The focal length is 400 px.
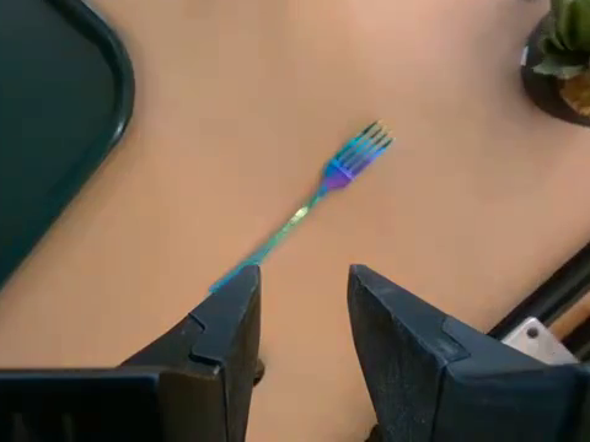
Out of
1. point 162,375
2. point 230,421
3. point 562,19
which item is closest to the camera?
point 162,375

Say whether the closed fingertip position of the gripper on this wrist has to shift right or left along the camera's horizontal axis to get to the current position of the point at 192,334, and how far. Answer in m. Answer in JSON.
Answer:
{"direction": "left", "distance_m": 0.023}

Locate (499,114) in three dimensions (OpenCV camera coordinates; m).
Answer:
(0.171, -0.089, 0.341)

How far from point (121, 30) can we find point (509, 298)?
0.411m

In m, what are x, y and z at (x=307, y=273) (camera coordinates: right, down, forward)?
(0.011, 0.047, 0.363)

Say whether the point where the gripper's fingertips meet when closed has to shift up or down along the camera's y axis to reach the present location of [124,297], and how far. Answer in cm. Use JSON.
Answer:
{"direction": "down", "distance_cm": 5.2}

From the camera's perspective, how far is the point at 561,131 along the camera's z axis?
34.7cm

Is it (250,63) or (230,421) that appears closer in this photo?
(230,421)

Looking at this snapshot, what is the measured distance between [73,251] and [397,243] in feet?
0.947

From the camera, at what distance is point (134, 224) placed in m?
0.345

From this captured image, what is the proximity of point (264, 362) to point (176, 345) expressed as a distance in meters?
0.336

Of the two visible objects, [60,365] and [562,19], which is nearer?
[562,19]

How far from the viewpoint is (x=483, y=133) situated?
1.128 feet

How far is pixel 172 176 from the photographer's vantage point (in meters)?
0.339

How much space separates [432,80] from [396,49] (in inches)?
1.53

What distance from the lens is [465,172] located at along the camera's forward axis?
1.149 feet

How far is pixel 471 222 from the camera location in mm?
360

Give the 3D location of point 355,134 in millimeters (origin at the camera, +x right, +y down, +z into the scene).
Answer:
(51, -73, 338)

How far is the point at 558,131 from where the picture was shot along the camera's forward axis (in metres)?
0.347

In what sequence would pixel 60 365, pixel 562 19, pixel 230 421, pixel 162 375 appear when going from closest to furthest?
pixel 162 375
pixel 230 421
pixel 562 19
pixel 60 365

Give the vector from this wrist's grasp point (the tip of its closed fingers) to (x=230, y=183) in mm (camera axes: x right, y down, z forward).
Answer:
(-61, -50, 233)

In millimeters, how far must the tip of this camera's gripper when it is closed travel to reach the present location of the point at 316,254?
251

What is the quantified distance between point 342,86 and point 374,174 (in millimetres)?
78

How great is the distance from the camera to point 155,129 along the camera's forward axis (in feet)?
1.085

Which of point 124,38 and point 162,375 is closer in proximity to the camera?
point 162,375

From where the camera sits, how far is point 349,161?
0.341 meters

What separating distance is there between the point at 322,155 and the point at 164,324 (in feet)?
0.686
